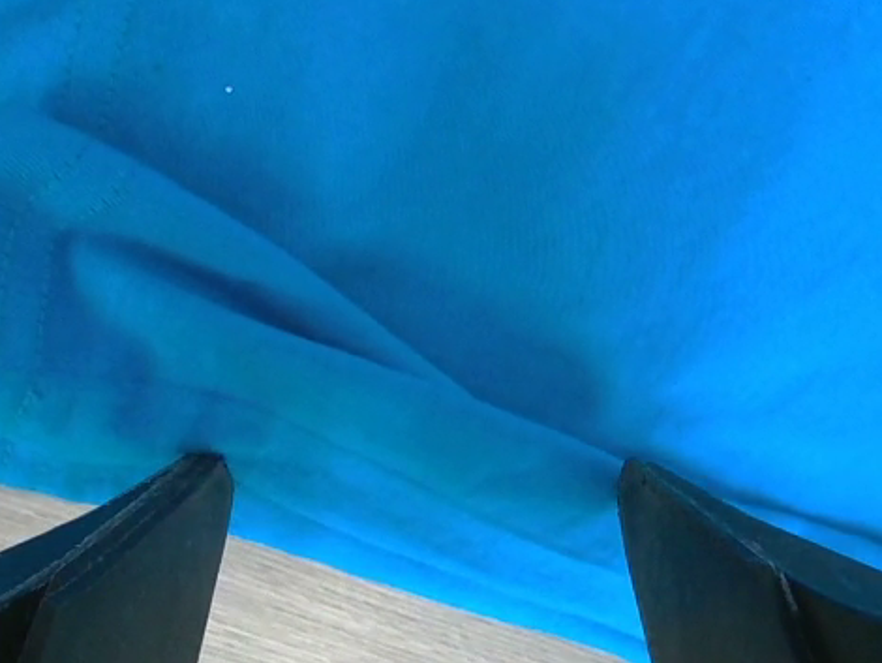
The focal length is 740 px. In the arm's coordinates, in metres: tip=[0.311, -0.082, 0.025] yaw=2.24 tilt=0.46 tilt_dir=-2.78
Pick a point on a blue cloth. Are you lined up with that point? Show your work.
Blue cloth: at (426, 226)
Going straight down, the gripper lands at: (421, 476)
Offset right in the picture ≈ 0.003 m
Offset up in the picture ≈ 0.049 m
Picture right, in the arm's axes = (cos(yaw), sin(yaw)) = (cos(2.24), sin(2.24)) = (-0.620, 0.784)
Picture up, in the arm's axes = (-sin(yaw), cos(yaw)) = (-0.784, -0.620)
Move = offset right * picture right + offset up * picture up = 0.003 * (-0.620, 0.784) + 0.049 * (-0.784, -0.620) = (-0.040, -0.028) m
Goal = tip + move = (0.311, -0.082) + (-0.040, -0.028) = (0.271, -0.110) m
Length of the move = sqrt((-0.040)^2 + (-0.028)^2) = 0.049 m
Lined up (within 0.02 m)? 0.049 >= 0.02, so no
